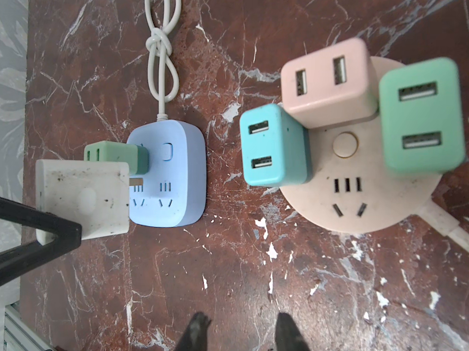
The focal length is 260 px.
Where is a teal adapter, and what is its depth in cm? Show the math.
Pixel: (420, 112)
Edge pixels: (416, 63), (426, 172)
Size in pixels = sqrt((426 - 416)^2 + (172 - 63)^2) = 109 px
Real size ≈ 4.0 cm
Distance from the camera = focal length * real size / size in pixels = 260 * 4.0 / 109 = 9.5 cm
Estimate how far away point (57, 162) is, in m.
0.17
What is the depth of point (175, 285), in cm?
27.9
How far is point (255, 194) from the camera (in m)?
0.23
